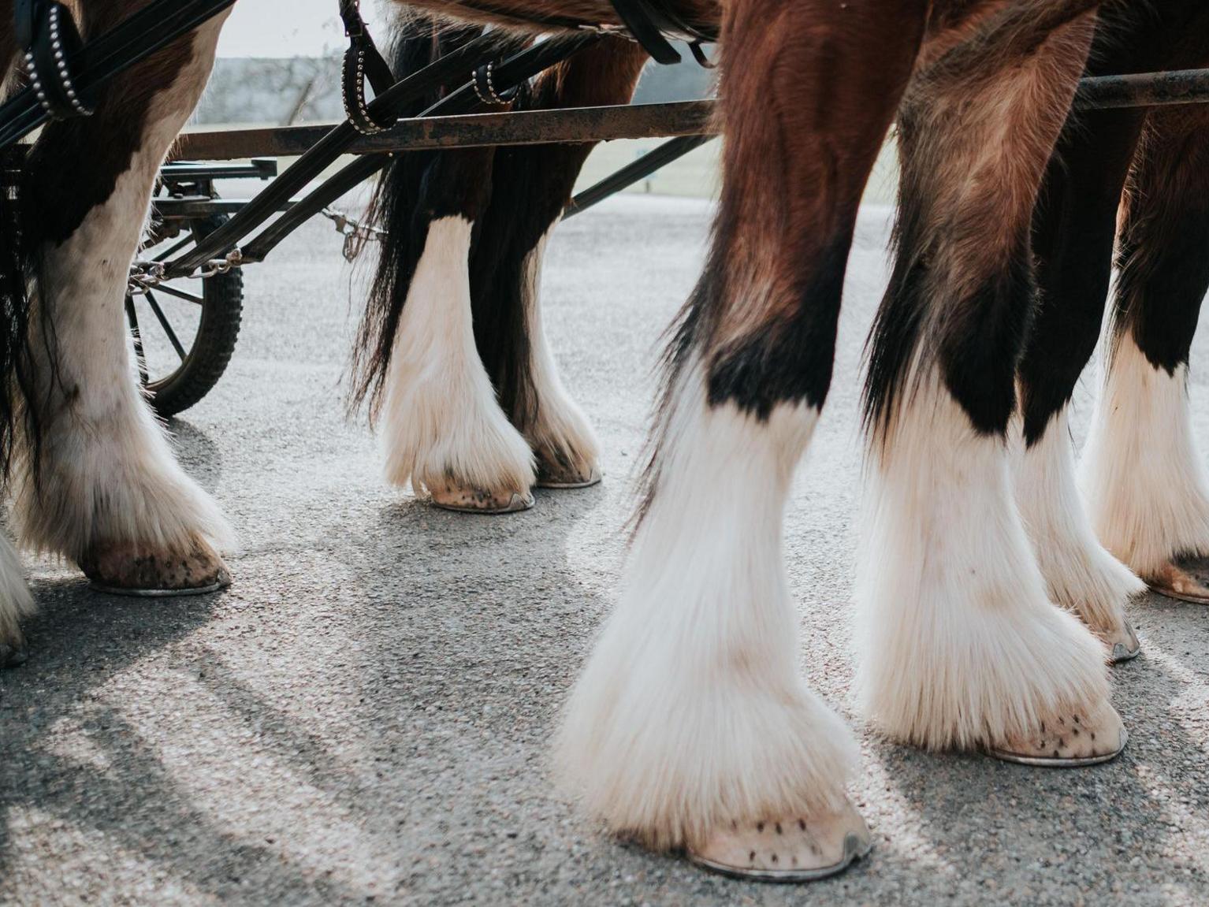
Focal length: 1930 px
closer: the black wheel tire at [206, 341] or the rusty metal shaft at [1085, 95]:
the rusty metal shaft
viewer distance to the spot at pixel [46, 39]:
300 cm
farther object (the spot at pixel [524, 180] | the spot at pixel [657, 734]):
the spot at pixel [524, 180]
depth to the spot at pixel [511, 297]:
420 cm
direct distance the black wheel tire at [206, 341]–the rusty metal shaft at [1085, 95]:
238 cm
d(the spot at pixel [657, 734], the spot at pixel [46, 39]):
146 cm
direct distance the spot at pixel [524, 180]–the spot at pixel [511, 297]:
26 cm
